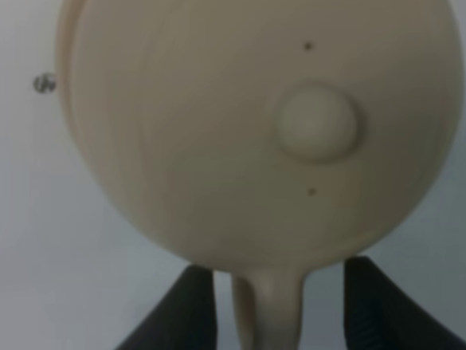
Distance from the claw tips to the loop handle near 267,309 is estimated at 2.2 cm.
